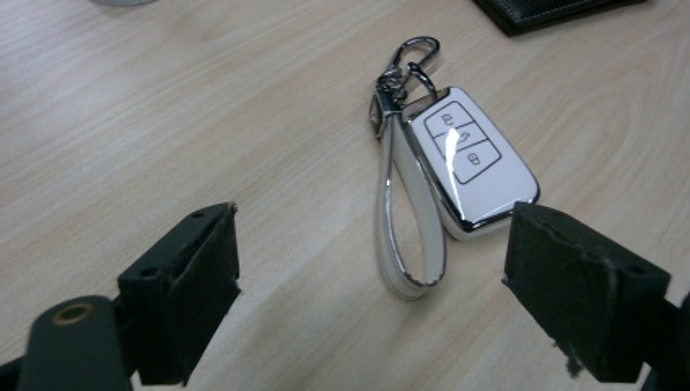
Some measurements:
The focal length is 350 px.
Input: How far away does point (x=430, y=100) sit from the point where this was shot (inches)? Reply in plain English.
Output: The photo places point (x=430, y=100) at a depth of 6.1 inches.
Input: Find out if point (x=192, y=158) is farther than 11 inches from the camera
Return a boolean.
Output: False
Input: Which of point (x=410, y=373) and point (x=542, y=212) is at the greater distance from the camera? Reply in plain English.
Output: In terms of distance to the camera, between point (x=410, y=373) and point (x=542, y=212) the larger belongs to point (x=410, y=373).
